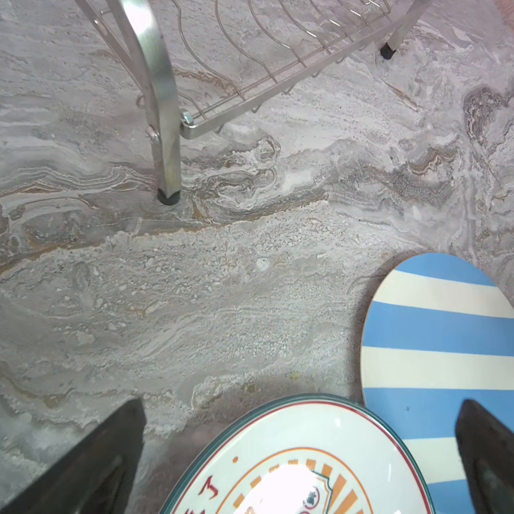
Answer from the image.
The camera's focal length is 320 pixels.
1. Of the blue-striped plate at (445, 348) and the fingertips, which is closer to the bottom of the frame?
The fingertips
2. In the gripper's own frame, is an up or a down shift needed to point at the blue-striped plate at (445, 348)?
Down
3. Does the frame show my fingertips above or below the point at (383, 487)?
Above
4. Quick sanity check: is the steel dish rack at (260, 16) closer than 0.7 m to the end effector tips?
Yes
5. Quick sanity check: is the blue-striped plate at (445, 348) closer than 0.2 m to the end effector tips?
No
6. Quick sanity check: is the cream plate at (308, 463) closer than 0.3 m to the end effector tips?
Yes
